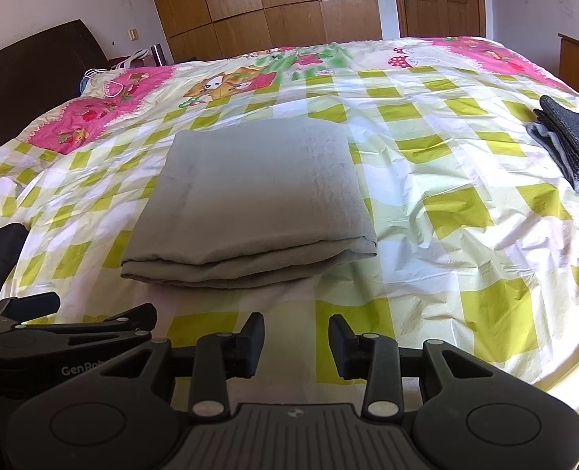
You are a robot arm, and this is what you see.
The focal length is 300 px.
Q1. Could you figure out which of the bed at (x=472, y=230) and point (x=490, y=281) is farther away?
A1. Looks like the bed at (x=472, y=230).

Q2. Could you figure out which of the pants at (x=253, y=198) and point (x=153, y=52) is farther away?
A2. Looks like point (x=153, y=52).

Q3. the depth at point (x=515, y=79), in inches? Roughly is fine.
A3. 19 inches, roughly.

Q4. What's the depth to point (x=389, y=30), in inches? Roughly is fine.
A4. 85 inches.

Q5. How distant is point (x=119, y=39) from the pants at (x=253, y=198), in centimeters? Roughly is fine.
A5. Estimated: 204 centimeters.

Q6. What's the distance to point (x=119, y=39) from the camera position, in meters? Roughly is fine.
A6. Maybe 1.41 meters.

